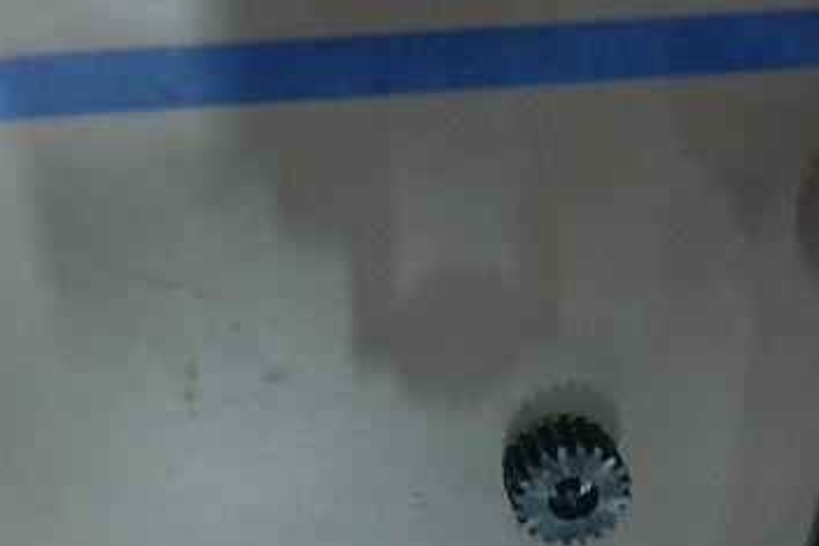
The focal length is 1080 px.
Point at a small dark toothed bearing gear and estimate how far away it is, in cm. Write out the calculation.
Pixel: (568, 484)
Endpoints: (539, 423), (592, 538)
Size in pixels = √((592 - 539)² + (538 - 423)²) = 127 px
Actual size ≈ 2.2 cm
Distance from the camera = focal length × actual size / size in pixels = 1080 × 2.2 / 127 = 18.7 cm
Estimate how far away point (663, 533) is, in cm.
20.6
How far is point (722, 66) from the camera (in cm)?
17.1
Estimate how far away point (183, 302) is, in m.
0.18
